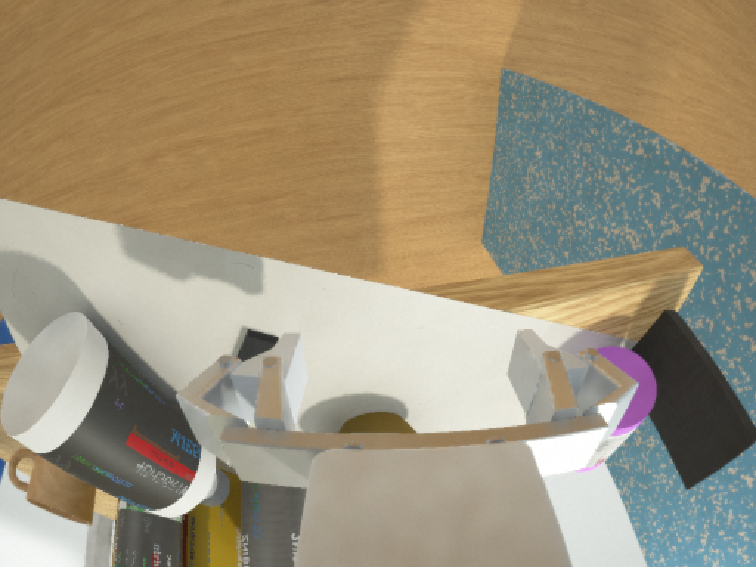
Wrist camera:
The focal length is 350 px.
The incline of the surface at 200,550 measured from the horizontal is 90°.
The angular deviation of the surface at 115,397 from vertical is 4°.
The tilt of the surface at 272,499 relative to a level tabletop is 90°.
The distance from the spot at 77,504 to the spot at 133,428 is 9.9 in.
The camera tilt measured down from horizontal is 48°.
